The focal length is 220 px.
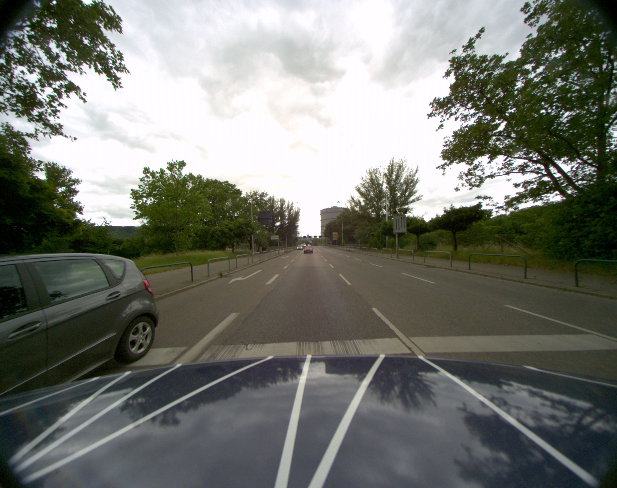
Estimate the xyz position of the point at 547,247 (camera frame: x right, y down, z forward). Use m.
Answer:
(12.48, 0.05, 11.38)

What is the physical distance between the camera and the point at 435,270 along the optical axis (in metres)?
13.6

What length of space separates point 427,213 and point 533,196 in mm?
38922

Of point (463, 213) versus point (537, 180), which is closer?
point (537, 180)

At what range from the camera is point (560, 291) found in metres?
7.22

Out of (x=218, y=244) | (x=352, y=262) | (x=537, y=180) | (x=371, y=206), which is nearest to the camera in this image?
(x=537, y=180)

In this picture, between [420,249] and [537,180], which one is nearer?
[537,180]

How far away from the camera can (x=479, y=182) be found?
16.4 metres

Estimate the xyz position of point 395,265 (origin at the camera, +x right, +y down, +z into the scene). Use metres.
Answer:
(6.86, 1.55, 17.32)

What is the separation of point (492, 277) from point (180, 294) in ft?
44.2

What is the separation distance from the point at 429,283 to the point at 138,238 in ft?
111

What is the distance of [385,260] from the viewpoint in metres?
22.4

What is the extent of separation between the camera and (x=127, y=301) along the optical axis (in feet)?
10.1

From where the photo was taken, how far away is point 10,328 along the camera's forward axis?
2.03m

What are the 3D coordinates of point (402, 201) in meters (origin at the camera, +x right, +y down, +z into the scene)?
(19.01, -9.22, 44.39)

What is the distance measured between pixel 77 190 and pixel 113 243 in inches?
532

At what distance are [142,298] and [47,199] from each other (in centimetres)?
695

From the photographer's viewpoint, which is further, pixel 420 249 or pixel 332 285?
pixel 420 249

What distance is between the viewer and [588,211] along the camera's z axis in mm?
9045

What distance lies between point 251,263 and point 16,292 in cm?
1807

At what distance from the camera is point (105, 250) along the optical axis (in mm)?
47492

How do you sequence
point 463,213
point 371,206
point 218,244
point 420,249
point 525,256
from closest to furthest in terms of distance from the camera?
1. point 525,256
2. point 463,213
3. point 420,249
4. point 218,244
5. point 371,206

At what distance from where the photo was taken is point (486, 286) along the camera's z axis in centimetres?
856
